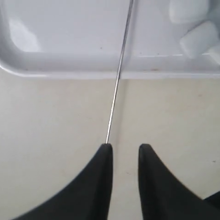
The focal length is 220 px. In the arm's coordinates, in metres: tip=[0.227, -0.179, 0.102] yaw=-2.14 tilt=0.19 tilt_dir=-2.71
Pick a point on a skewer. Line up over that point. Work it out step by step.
Skewer: pixel (118, 77)
Spot straight below the gripper: (108, 84)
Error right in the image: about 0.009 m
Error up in the image: about 0.008 m
Image right, in the arm's axes = (cos(yaw), sin(yaw)) = (cos(-2.14), sin(-2.14)) = (-0.539, -0.842)
Image up, in the arm's axes = (-sin(yaw), cos(yaw)) = (0.842, -0.539)
Move = error right * image right + error up * image up = 0.009 * (-0.539, -0.842) + 0.008 * (0.842, -0.539) = (0.002, -0.012) m
Goal = tip + move = (0.227, -0.179) + (0.002, -0.012) = (0.229, -0.191) m
Length of the move = sqrt(0.002^2 + (-0.012)^2) = 0.012 m
Lined up already (within 0.02 m)? 0.012 < 0.02, so yes
